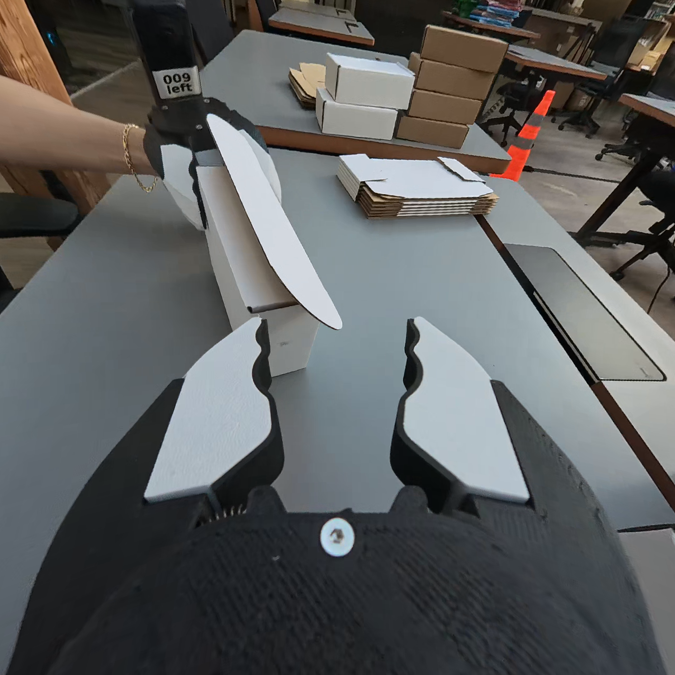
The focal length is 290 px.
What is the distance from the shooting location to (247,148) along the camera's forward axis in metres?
0.221

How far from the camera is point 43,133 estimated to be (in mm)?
310

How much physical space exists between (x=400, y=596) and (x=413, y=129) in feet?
2.545

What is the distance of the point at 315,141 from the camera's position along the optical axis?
0.596 metres

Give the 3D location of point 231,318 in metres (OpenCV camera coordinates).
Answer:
(-0.094, -0.018, 0.255)

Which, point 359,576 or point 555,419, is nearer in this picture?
point 359,576

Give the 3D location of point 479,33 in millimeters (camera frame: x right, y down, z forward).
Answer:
(1534, -3307, 3104)

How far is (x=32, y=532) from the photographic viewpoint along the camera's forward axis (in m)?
0.175

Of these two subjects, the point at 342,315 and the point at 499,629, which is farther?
the point at 342,315

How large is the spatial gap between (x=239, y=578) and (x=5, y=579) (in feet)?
0.748

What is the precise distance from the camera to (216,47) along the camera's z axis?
966 mm

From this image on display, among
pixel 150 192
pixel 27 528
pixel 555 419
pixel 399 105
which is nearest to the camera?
pixel 27 528

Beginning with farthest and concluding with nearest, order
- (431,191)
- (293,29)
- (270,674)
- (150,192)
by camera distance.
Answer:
(293,29) > (431,191) > (150,192) > (270,674)

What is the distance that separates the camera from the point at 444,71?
561 millimetres

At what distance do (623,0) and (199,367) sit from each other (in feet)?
27.065

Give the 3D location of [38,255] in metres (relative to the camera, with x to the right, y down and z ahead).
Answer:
(-1.340, -0.370, 1.288)

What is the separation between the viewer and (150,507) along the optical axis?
0.190 feet

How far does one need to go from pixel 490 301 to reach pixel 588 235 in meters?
2.336

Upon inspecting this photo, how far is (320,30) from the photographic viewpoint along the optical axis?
6.763 feet

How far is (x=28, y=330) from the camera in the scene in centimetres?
25.6

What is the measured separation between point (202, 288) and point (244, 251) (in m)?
0.149

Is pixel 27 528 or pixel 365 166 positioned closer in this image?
pixel 27 528

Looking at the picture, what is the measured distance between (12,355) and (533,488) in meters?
0.360
